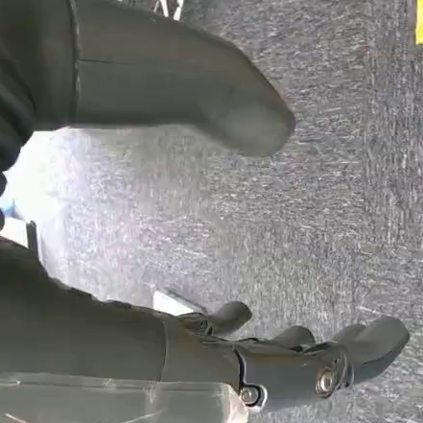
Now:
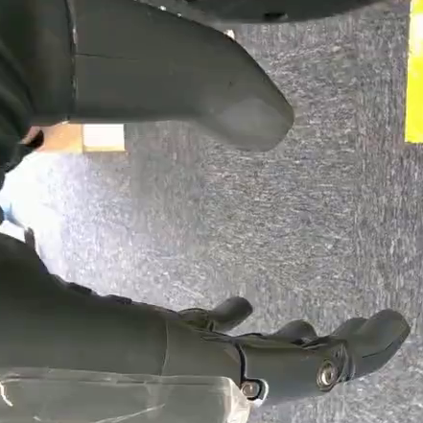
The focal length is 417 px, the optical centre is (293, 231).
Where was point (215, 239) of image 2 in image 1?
[218, 191]
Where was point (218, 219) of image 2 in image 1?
[221, 169]
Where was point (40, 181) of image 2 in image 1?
[43, 170]
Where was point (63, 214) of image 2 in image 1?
[65, 199]
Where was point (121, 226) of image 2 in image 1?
[123, 199]
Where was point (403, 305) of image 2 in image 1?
[417, 221]
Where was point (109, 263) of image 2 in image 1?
[111, 240]
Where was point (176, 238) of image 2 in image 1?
[178, 199]
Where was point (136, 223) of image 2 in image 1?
[138, 192]
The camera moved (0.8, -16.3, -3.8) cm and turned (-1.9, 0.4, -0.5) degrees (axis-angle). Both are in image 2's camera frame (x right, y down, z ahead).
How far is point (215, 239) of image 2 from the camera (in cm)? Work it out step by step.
Same point in image 1: (218, 191)
Lens distortion: small
Corrected for the turn = (218, 191) rotated by (1.9, -0.4, 0.5) degrees = (215, 176)
Parallax in y = 176 − 239 = -63 px
Pixels from centre = 176 − 231 = -55 px
Depth = (focal length × move down − pixels from centre × move ahead) / parallax = (417 × (-16.3) − (-55) × (-3.8)) / (-63) = (-6797.1 − 209) / (-63) = -7006.1 / (-63) = 111.2 cm
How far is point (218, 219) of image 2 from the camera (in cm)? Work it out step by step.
Same point in image 1: (221, 169)
Lens distortion: small
Corrected for the turn = (221, 169) rotated by (1.9, -0.4, 0.5) degrees = (218, 154)
Parallax in y = 154 − 219 = -65 px
Pixels from centre = 154 − 231 = -77 px
Depth = (focal length × move down − pixels from centre × move ahead) / parallax = (417 × (-16.3) − (-77) × (-3.8)) / (-65) = (-6797.1 − 292.6) / (-65) = -7089.7 / (-65) = 109.1 cm
